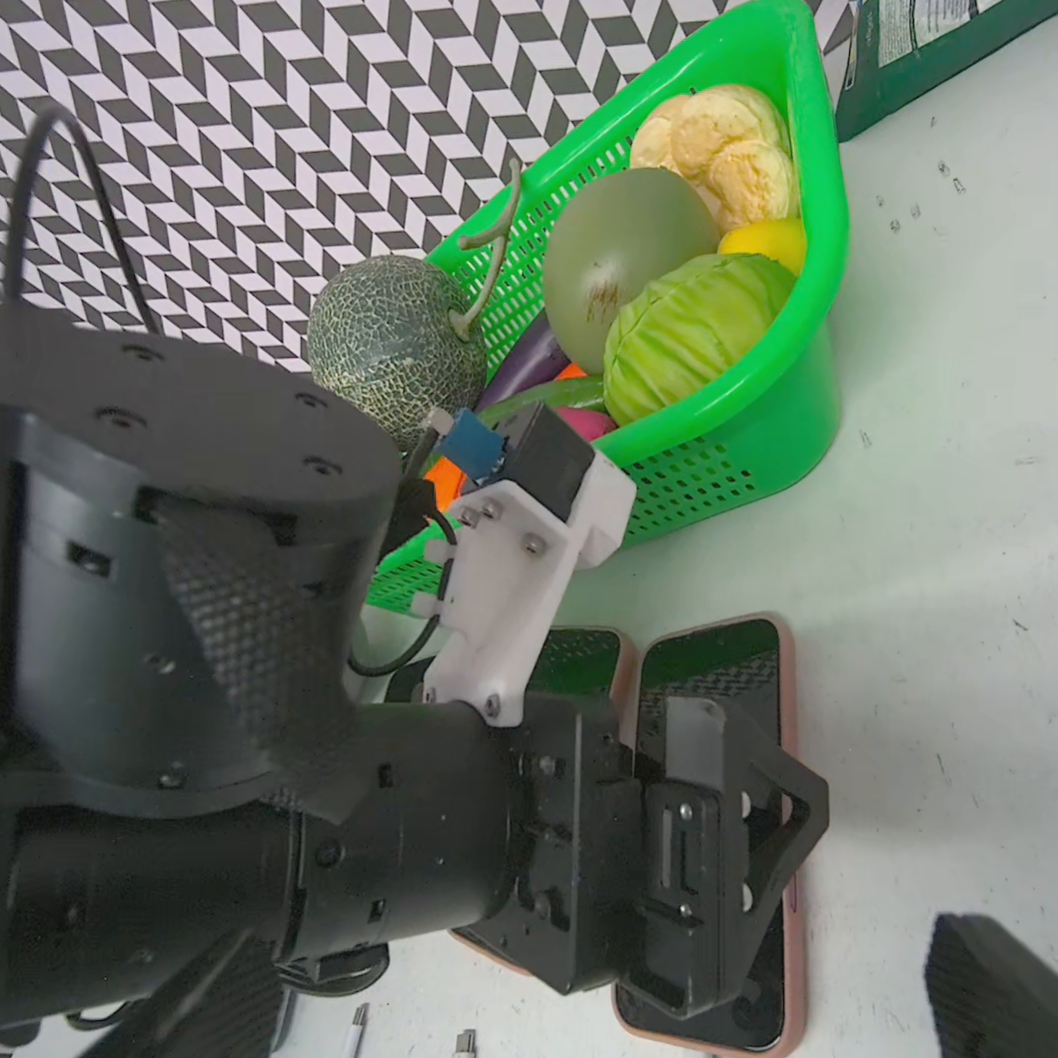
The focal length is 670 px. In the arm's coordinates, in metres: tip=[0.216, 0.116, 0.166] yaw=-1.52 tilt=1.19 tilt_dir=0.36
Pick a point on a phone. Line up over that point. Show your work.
Phone: pixel (721, 656)
Where the gripper would land: (881, 1017)
Offset right in the image ≈ -0.026 m
Offset up in the image ≈ 0.115 m
Image right, in the arm's axes = (cos(yaw), sin(yaw)) = (cos(-1.52), sin(-1.52)) = (0.051, -0.999)
Image up, in the arm's axes = (-sin(yaw), cos(yaw)) = (0.999, 0.051)
Move = offset right * image right + offset up * image up = -0.026 * (0.051, -0.999) + 0.115 * (0.999, 0.051) = (0.114, 0.032) m
Goal = tip + move = (0.216, 0.116) + (0.114, 0.032) = (0.330, 0.148) m
Length of the move = sqrt(0.114^2 + 0.032^2) = 0.118 m
Already lined up (within 0.02 m)? 0.118 >= 0.02, so no
